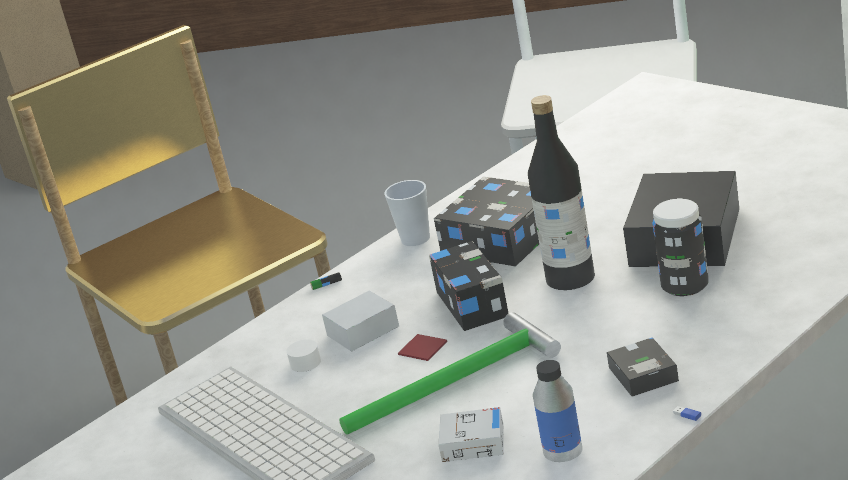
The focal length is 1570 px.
range to the keyboard near (263, 431) (m): 2.2
pixel (180, 354) compared to the jar near (680, 247), nearer: jar near (680, 247)
estimated depth of the cap near (303, 355) (m): 2.3
the box near (471, 434) distance from viewpoint (m): 2.1
